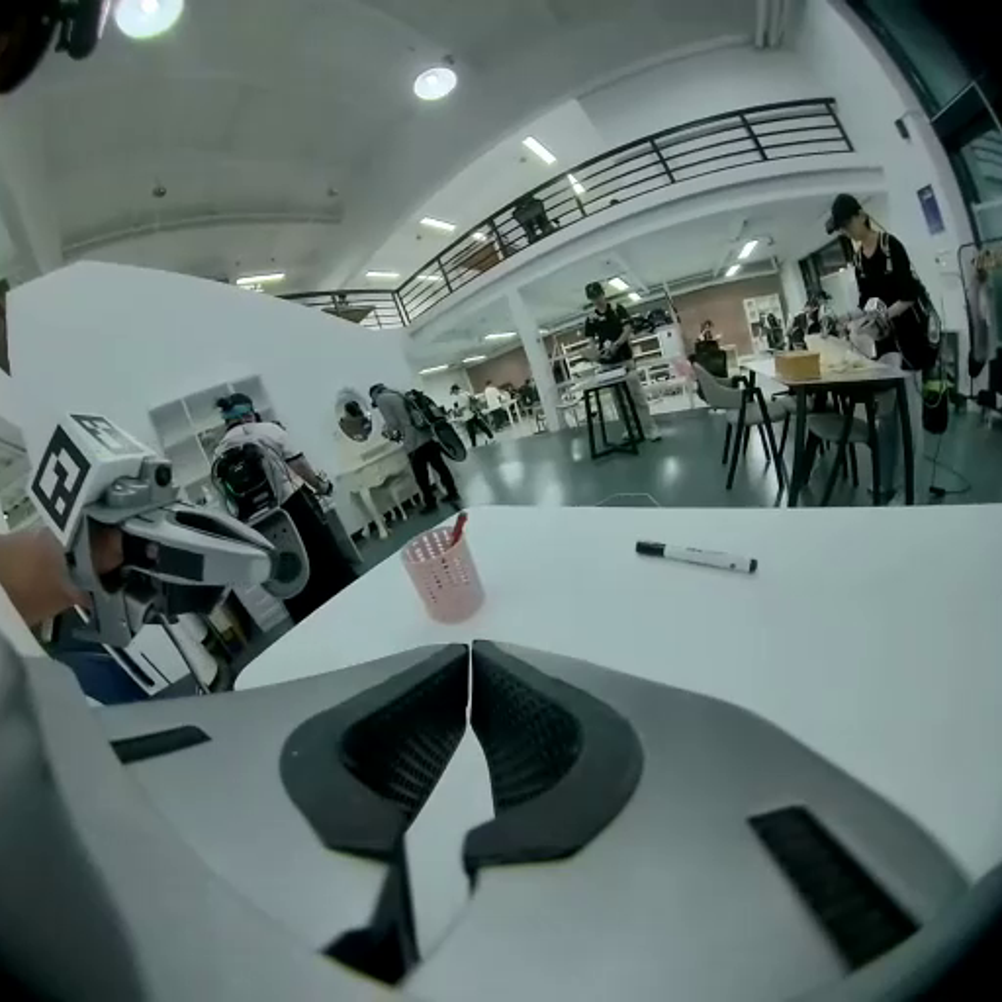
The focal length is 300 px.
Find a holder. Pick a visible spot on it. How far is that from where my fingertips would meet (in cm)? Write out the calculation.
Where the fingertips would meet: pixel (453, 634), depth ≈ 10.7 cm
Holder: pixel (443, 574), depth ≈ 35.6 cm
Ahead = object depth − fingertip depth = 35.6 − 10.7 = 24.9 cm
Right of the fingertips ≈ -2.8 cm
Down from the fingertips ≈ 4.4 cm
Distance = √(ahead² + right² + down²) = √(24.9² + (-2.8)² + 4.4²) = 25.4 cm
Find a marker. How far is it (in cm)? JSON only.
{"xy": [697, 558], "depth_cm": 30.5}
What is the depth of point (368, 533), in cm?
311.3
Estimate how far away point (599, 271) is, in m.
3.763
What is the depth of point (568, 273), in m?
3.688
